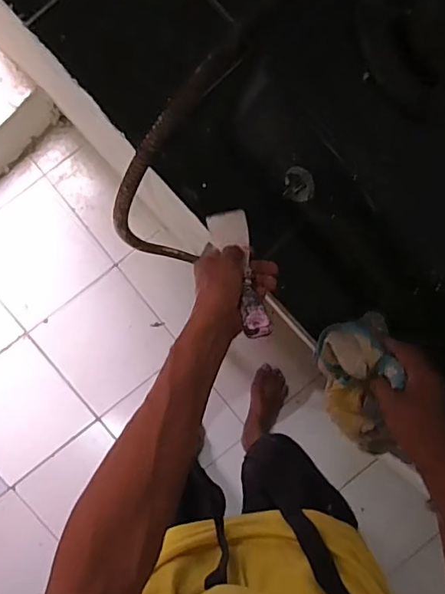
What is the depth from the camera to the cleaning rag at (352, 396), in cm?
58.0
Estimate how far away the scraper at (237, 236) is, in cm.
56.7
